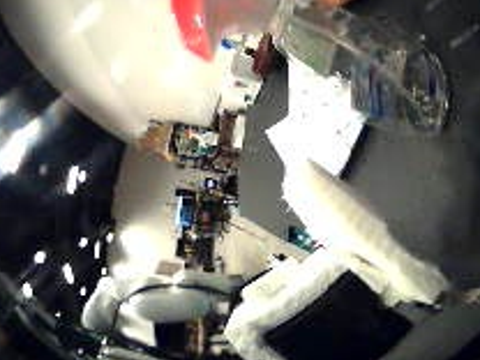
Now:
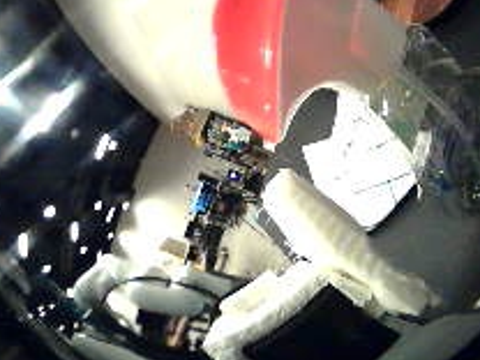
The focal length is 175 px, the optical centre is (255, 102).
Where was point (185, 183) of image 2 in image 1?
[164, 202]
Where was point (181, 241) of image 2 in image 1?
[174, 261]
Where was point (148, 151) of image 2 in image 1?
[120, 176]
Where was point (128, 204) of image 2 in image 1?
[112, 235]
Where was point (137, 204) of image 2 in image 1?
[120, 233]
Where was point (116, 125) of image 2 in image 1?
[82, 156]
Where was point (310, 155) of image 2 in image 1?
[273, 135]
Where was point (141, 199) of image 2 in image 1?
[124, 228]
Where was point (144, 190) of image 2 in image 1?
[124, 218]
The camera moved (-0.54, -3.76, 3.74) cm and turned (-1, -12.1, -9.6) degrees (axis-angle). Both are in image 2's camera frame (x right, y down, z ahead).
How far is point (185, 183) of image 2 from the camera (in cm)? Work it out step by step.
In image 1: (164, 202)
Lens distortion: too large to triangulate
Depth ≈ 512.2 cm
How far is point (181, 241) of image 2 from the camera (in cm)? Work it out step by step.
In image 1: (174, 261)
Lens distortion: too large to triangulate
Depth ≈ 408.7 cm
